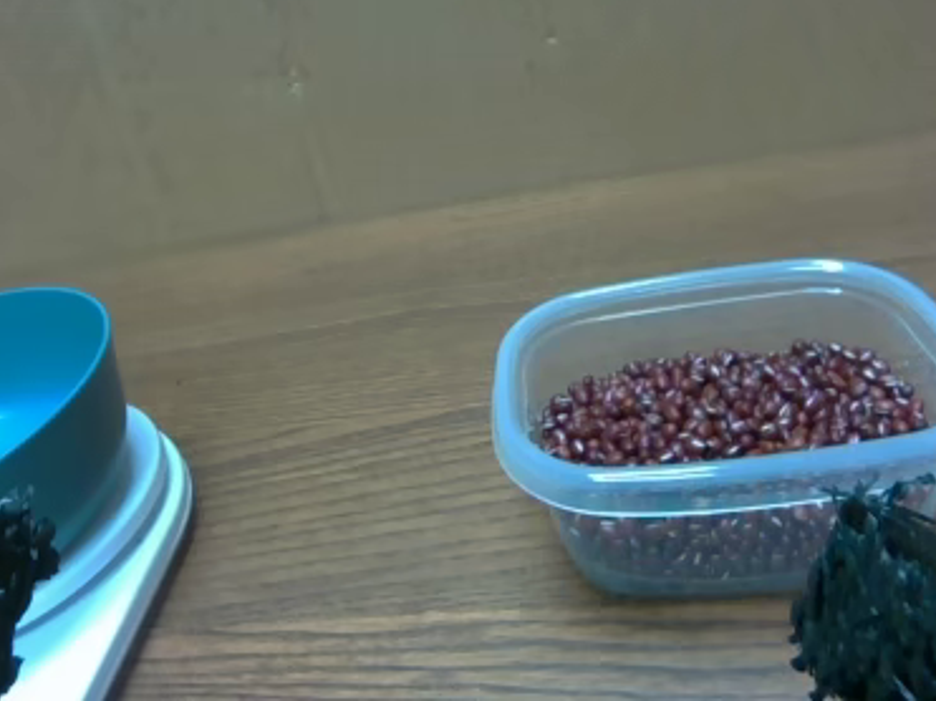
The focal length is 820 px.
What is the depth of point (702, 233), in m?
0.513
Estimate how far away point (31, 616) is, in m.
0.301
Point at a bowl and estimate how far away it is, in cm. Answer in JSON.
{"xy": [705, 528], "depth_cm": 25.1}
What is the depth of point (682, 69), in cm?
57.9
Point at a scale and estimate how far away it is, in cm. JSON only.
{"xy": [89, 603], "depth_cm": 31.1}
